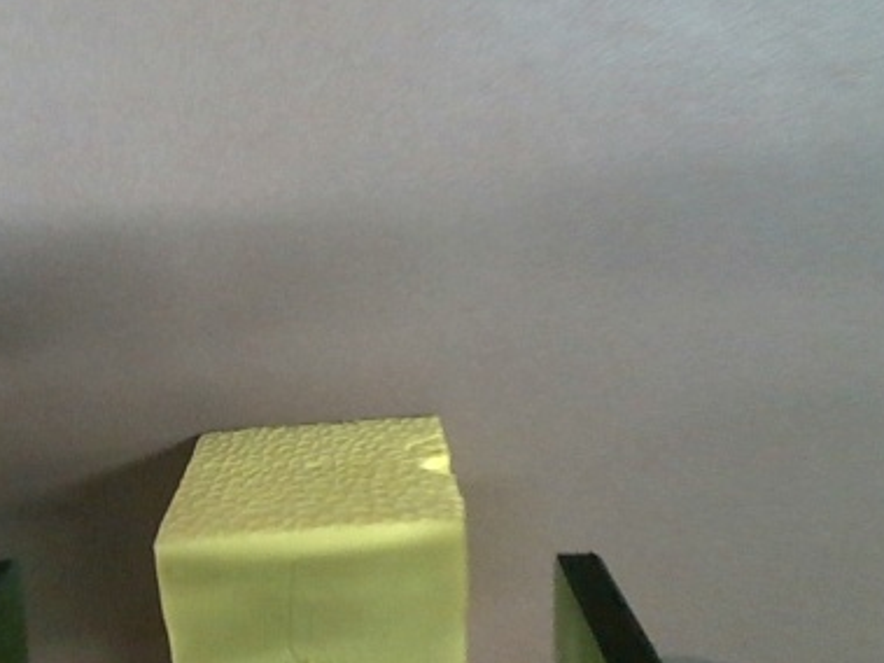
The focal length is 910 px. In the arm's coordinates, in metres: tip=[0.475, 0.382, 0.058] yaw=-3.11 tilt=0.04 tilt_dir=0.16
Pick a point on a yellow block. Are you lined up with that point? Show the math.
Yellow block: at (311, 540)
Going straight down, the gripper lands at: (290, 567)
Gap right in the picture ~ 0.004 m
Gap up in the picture ~ 0.005 m
Picture right, in the arm's axes = (cos(yaw), sin(yaw)) = (cos(-3.11), sin(-3.11)) = (-1.000, -0.032)
Picture up, in the arm's axes = (-sin(yaw), cos(yaw)) = (0.032, -1.000)
Move = gap right * picture right + gap up * picture up = 0.004 * (-1.000, -0.032) + 0.005 * (0.032, -1.000) = (-0.004, -0.005) m
Goal = tip + move = (0.475, 0.382) + (-0.004, -0.005) = (0.471, 0.377) m
Length of the move = sqrt((-0.004)**2 + (-0.005)**2) = 0.006 m
Lined up (within 0.02 m)? 0.006 < 0.02, so yes
